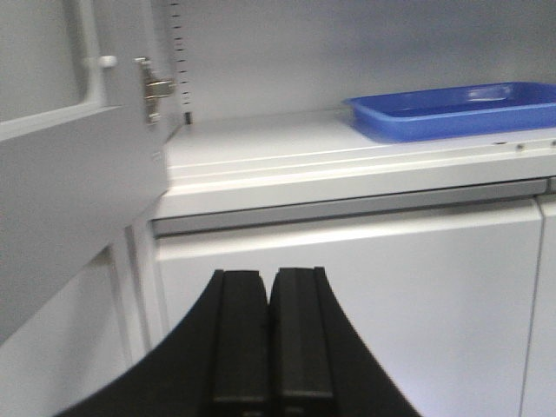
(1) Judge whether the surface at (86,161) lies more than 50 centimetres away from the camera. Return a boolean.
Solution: false
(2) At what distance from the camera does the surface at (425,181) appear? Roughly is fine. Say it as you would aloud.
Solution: forty-five centimetres
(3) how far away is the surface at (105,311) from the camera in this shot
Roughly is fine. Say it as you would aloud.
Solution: forty-five centimetres
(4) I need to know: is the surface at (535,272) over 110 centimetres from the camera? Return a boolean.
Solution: false
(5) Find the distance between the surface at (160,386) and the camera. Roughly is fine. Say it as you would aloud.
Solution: seven centimetres
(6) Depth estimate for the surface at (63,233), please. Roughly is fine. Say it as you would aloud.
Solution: twenty-four centimetres
